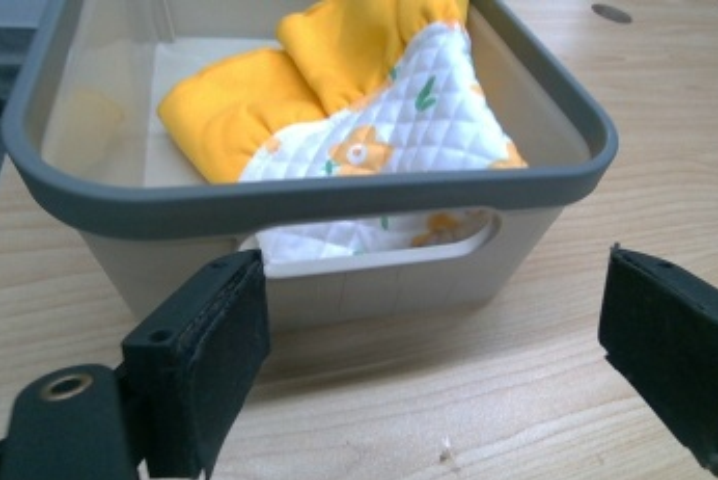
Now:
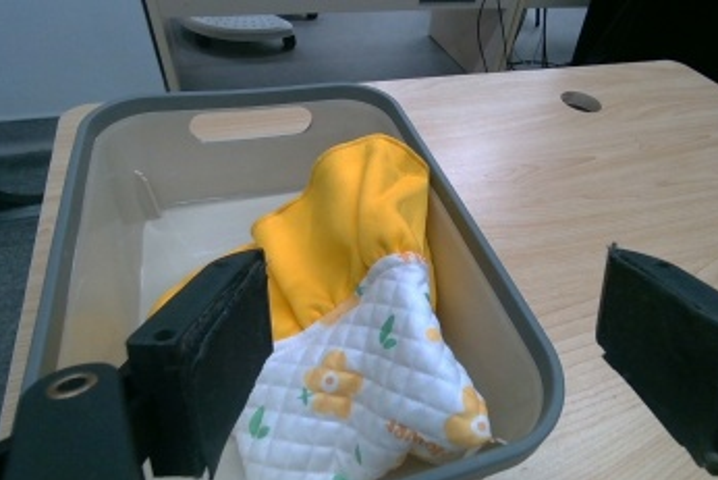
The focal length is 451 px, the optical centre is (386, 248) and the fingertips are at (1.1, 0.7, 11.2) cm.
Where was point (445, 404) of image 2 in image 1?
[488, 151]
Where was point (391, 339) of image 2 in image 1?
[429, 99]
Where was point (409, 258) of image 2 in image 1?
[454, 26]
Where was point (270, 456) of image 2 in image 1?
[288, 226]
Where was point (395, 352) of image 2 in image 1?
[434, 109]
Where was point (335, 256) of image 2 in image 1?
[368, 48]
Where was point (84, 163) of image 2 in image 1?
out of view
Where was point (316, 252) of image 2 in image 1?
[347, 46]
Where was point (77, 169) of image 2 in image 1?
out of view
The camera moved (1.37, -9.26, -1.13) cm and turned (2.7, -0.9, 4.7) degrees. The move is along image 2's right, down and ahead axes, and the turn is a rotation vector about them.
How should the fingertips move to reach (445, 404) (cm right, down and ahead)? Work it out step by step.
Same point in image 1: (488, 151)
Lens distortion: small
Corrected for the turn = (488, 151) rotated by (-2.7, 0.9, -4.7) degrees = (487, 164)
Parallax in y = 164 - 404 = -240 px
Pixels from centre = 164 - 248 = -84 px
Depth = (focal length * move down - pixels from centre * move ahead) / parallax = (451 * (-9.26) - (-84) * (-1.13)) / (-240) = (-4176.26 - 94.92) / (-240) = -4271.18 / (-240) = 17.8 cm
Right of the camera = (x - centre x) * depth / focal length = (445 - 386) * 17.8 / 451 = 2.3 cm
Down from the camera = (y - centre y) * depth / focal length = (404 - 248) * 17.8 / 451 = 6.2 cm
Offset = (right, down, depth) - fingertips = (2.3, 6.2, 17.8) - (1.1, 0.7, 11.2) = (1.2, 5.5, 6.6) cm
Between the fingers? no
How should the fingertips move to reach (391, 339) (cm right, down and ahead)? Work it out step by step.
Same point in image 1: (429, 99)
Lens distortion: small
Corrected for the turn = (429, 99) rotated by (-2.7, 0.9, -4.7) degrees = (424, 119)
Parallax in y = 119 - 339 = -220 px
Pixels from centre = 119 - 248 = -129 px
Depth = (focal length * move down - pixels from centre * move ahead) / parallax = (451 * (-9.26) - (-129) * (-1.13)) / (-220) = (-4176.26 - 145.77) / (-220) = -4322.03 / (-220) = 19.6 cm
Right of the camera = (x - centre x) * depth / focal length = (391 - 386) * 19.6 / 451 = 0.2 cm
Down from the camera = (y - centre y) * depth / focal length = (339 - 248) * 19.6 / 451 = 4.0 cm
Offset = (right, down, depth) - fingertips = (0.2, 4.0, 19.6) - (1.1, 0.7, 11.2) = (-0.9, 3.3, 8.4) cm
Between the fingers? no
